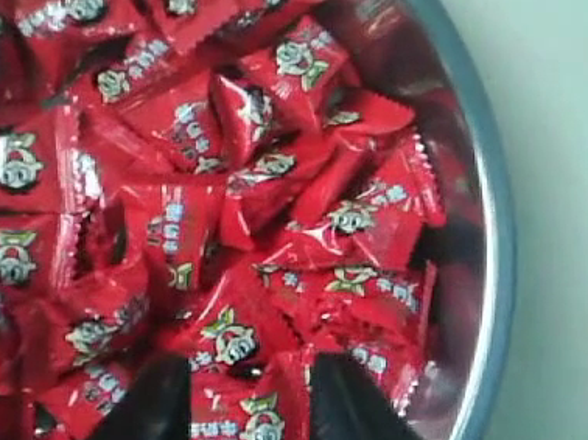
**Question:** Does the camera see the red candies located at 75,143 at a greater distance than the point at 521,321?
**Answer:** No.

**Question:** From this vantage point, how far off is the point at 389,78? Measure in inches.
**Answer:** 8.8 inches.

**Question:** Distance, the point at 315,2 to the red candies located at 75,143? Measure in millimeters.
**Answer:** 79 millimeters.

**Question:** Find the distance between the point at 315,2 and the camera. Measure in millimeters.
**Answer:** 221 millimeters.

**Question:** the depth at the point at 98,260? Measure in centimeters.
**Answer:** 20.6 centimeters.

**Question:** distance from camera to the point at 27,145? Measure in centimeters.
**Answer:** 19.9 centimeters.

